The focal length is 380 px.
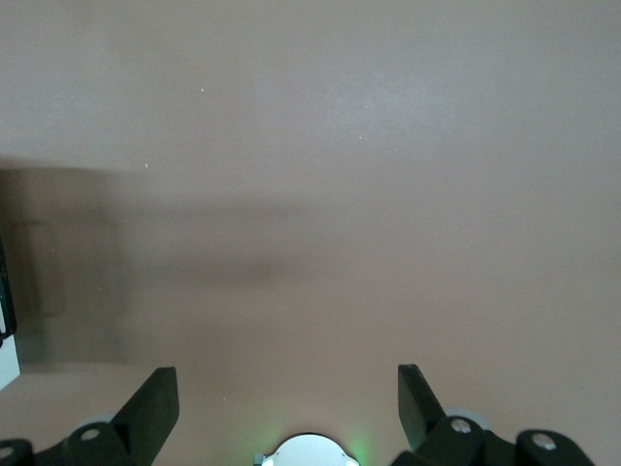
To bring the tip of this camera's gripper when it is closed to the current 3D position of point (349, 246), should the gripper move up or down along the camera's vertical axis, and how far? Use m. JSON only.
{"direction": "up", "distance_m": 0.040}

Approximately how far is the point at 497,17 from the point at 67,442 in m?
0.668

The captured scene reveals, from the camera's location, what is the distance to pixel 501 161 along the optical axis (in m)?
0.589

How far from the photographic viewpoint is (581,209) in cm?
60.1

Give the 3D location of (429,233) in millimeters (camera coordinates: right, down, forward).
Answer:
(192, -2, 619)

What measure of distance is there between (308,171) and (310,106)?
10.0 centimetres

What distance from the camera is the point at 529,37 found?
0.547m

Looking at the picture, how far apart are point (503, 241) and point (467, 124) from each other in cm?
20.0

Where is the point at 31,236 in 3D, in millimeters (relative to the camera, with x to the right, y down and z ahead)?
(-482, 3, 637)

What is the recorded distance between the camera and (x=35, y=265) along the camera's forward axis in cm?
64.9

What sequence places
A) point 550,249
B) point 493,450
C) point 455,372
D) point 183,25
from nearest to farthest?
point 493,450 → point 183,25 → point 550,249 → point 455,372

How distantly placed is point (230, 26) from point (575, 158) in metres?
0.571

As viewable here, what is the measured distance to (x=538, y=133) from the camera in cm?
57.7

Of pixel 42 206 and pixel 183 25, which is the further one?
pixel 42 206

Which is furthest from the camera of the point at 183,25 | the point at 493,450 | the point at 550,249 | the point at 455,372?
the point at 455,372

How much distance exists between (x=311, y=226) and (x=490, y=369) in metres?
0.411

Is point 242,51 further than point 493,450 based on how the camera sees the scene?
Yes

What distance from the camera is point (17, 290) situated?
25.96 inches

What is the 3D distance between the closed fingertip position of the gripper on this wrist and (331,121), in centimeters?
48.6

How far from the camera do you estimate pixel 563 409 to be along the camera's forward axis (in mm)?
682

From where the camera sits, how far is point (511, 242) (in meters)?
0.617

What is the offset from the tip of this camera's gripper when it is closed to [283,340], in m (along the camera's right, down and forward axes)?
(-0.041, 0.129, 0.506)

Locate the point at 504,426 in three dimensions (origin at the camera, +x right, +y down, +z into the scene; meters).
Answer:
(0.357, 0.359, 0.694)

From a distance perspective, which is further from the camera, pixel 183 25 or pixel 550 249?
pixel 550 249

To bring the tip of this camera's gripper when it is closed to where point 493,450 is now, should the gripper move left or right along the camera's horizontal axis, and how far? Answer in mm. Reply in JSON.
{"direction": "right", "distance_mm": 59}

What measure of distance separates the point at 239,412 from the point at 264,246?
32.9 centimetres

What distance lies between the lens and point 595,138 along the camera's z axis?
57.6 cm
